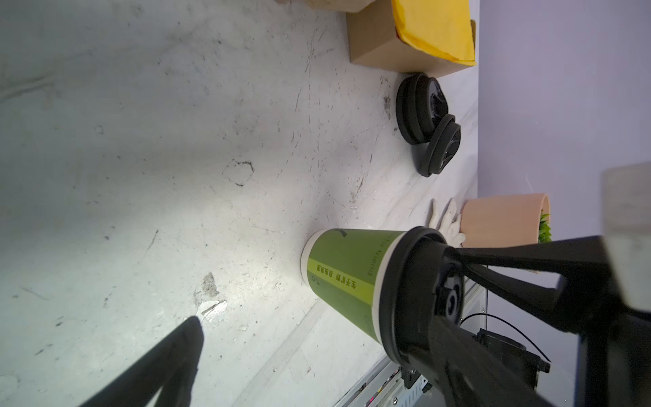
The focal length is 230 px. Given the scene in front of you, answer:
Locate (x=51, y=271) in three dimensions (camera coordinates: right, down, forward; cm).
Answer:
(-14.5, 3.6, 12.4)

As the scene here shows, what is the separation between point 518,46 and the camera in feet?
1.629

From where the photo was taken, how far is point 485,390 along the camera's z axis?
0.067 metres

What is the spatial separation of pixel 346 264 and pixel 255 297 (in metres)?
0.087

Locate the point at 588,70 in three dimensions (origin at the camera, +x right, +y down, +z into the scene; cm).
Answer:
(51.0, -22.9, 43.2)

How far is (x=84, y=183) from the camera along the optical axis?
13.0 cm

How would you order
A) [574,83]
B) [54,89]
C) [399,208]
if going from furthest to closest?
[574,83]
[399,208]
[54,89]

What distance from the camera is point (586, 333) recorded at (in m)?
0.132

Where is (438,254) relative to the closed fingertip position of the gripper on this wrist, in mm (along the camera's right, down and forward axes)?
(73, -20, 46)

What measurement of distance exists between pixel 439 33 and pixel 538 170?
441 mm

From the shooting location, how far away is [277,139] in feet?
0.669

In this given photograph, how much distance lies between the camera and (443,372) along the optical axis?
87 millimetres

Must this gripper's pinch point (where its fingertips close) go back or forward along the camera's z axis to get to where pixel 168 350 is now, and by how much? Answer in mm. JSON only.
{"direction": "back", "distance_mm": 19}

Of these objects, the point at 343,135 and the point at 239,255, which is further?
the point at 343,135

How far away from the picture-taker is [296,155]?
217 millimetres

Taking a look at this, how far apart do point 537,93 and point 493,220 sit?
296 mm

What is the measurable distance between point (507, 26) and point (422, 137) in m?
0.429

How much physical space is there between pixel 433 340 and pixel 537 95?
632mm

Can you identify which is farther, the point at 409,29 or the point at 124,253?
the point at 409,29

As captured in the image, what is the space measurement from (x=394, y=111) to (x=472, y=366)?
0.970 ft

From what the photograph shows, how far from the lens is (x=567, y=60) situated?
0.449 metres

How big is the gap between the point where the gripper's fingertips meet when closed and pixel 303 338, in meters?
0.163

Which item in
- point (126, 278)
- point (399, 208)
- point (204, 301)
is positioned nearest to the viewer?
point (126, 278)

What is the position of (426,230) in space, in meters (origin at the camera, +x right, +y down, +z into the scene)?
(0.072, 0.019, 0.155)

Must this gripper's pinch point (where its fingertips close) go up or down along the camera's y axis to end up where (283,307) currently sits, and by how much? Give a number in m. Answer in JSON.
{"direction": "down", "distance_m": 0.044}

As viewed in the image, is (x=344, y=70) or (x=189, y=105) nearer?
(x=189, y=105)

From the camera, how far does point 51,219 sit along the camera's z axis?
123 millimetres
